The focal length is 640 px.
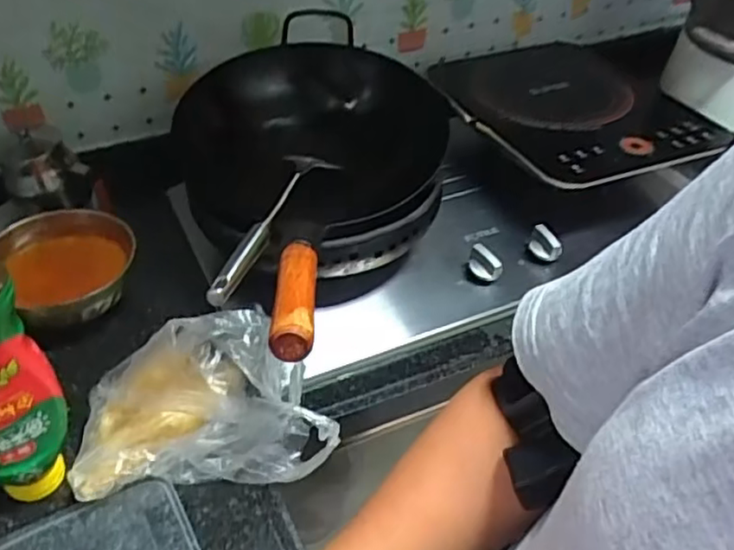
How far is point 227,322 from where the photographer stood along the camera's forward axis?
1.827 feet

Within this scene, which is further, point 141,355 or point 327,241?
point 327,241

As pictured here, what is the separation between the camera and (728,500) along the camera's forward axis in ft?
0.636

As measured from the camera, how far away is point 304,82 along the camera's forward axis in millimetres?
795

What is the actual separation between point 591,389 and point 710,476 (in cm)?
12.0

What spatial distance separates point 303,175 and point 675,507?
595 millimetres

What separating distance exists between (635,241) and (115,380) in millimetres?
474

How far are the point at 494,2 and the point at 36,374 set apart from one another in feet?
2.953

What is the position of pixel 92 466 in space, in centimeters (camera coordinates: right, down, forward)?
(-24.3, 17.0, 54.9)

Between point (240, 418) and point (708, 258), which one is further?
point (240, 418)

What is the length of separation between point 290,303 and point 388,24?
0.681 meters

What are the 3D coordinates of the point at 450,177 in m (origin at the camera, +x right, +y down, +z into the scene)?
(0.118, -0.137, 0.926)

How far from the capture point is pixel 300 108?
80.5 centimetres

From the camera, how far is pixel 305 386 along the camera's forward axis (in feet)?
2.207

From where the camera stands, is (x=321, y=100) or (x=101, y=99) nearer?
(x=321, y=100)

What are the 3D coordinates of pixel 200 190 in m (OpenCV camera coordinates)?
(-0.197, -0.099, 0.752)

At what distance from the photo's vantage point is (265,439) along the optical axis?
0.577m

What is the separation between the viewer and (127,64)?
885 mm

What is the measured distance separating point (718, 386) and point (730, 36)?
898 millimetres

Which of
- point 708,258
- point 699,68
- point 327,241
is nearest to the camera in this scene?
point 708,258

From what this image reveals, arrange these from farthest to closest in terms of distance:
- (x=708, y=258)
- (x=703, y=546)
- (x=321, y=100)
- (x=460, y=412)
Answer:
(x=321, y=100)
(x=460, y=412)
(x=708, y=258)
(x=703, y=546)

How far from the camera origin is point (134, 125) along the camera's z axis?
94.5 centimetres

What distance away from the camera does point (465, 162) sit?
3.059 ft
